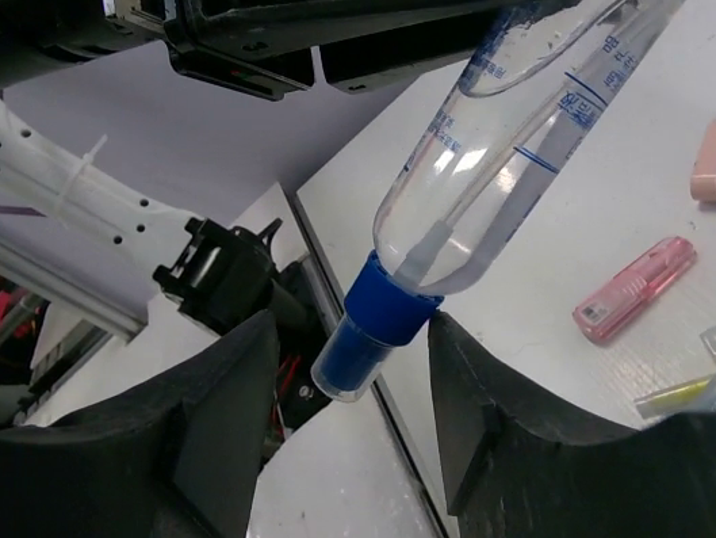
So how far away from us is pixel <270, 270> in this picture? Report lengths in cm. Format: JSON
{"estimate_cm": 46.3}
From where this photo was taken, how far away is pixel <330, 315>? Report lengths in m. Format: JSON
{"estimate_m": 0.509}
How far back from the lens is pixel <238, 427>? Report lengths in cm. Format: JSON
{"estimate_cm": 10.8}
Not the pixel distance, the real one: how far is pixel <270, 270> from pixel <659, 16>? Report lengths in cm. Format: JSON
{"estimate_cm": 38.9}
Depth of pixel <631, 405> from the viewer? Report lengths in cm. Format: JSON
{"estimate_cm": 29.9}
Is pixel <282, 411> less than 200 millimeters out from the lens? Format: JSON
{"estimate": false}
